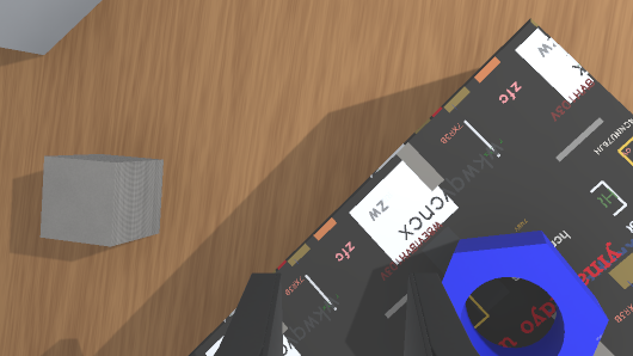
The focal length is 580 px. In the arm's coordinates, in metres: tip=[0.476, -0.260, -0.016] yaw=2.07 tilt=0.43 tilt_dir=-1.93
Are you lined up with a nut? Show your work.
Nut: pixel (565, 341)
Where the gripper would land: (405, 248)
Error right in the picture ≈ 0.042 m
Error up in the picture ≈ -0.015 m
Picture right, in the arm's axes = (cos(yaw), sin(yaw)) = (cos(2.07), sin(2.07)) = (-0.479, 0.878)
Picture up, in the arm's axes = (-sin(yaw), cos(yaw)) = (-0.878, -0.479)
Move = error right × picture right + error up × picture up = 0.042 × (-0.479, 0.878) + (-0.015) × (-0.878, -0.479) = (-0.007, 0.044) m
Goal = tip + move = (0.476, -0.260) + (-0.007, 0.044) = (0.469, -0.216) m
Length of the move = √((-0.007)² + 0.044²) = 0.045 m
Lined up (within 0.02 m)? 0.045 ≥ 0.02, so no
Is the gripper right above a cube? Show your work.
Cube: pixel (100, 198)
Where the gripper would land: (405, 248)
Error right in the picture ≈ -0.132 m
Error up in the picture ≈ 0.006 m
Picture right, in the arm's axes = (cos(yaw), sin(yaw)) = (cos(2.07), sin(2.07)) = (-0.479, 0.878)
Picture up, in the arm's axes = (-sin(yaw), cos(yaw)) = (-0.878, -0.479)
Move = error right × picture right + error up × picture up = -0.132 × (-0.479, 0.878) + 0.006 × (-0.878, -0.479) = (0.058, -0.119) m
Goal = tip + move = (0.476, -0.260) + (0.058, -0.119) = (0.534, -0.379) m
Length of the move = √(0.058² + (-0.119)²) = 0.132 m
Lined up (within 0.02 m)? 0.132 ≥ 0.02, so no
